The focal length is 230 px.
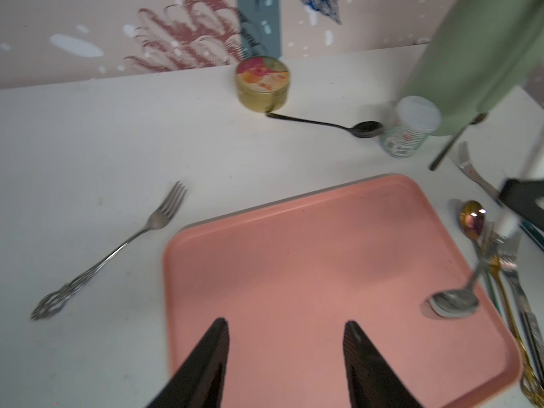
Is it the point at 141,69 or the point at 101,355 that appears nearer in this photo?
the point at 101,355

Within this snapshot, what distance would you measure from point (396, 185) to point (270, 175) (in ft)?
0.672

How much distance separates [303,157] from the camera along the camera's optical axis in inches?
14.91

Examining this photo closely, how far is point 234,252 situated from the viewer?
0.304 metres

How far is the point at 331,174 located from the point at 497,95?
0.240m

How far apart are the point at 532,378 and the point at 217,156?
487 mm

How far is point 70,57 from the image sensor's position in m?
0.420

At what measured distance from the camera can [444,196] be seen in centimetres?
35.5

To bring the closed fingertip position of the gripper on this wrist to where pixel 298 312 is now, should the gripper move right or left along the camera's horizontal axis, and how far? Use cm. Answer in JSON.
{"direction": "right", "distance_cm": 2.5}

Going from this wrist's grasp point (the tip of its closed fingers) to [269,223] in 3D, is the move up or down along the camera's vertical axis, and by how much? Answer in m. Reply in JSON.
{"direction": "up", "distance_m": 0.024}

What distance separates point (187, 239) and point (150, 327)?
9.8 centimetres

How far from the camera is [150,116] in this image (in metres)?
0.407

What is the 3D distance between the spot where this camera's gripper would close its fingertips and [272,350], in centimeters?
19.1

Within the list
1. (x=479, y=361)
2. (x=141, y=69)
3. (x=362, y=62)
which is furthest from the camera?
(x=362, y=62)

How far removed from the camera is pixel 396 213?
0.336m

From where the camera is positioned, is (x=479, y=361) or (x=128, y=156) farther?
(x=128, y=156)

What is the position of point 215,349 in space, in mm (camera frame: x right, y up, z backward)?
(-19, -46, -80)

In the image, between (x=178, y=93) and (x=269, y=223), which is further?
(x=178, y=93)

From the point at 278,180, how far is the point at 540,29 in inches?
13.63

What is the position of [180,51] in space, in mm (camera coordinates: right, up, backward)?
(-177, 279, -455)

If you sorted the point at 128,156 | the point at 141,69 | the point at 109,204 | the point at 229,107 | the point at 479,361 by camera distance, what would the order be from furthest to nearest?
the point at 141,69 → the point at 229,107 → the point at 128,156 → the point at 109,204 → the point at 479,361

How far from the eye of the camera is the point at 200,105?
424 mm

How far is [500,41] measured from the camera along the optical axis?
26.5 cm

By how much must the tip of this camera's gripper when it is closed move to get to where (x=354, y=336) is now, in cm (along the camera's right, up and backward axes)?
(2.3, 0.4, 1.4)

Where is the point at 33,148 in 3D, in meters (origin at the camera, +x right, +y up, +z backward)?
(-0.359, 0.079, -0.371)

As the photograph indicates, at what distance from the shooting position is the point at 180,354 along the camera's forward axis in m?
0.255

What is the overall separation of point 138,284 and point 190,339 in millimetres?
91
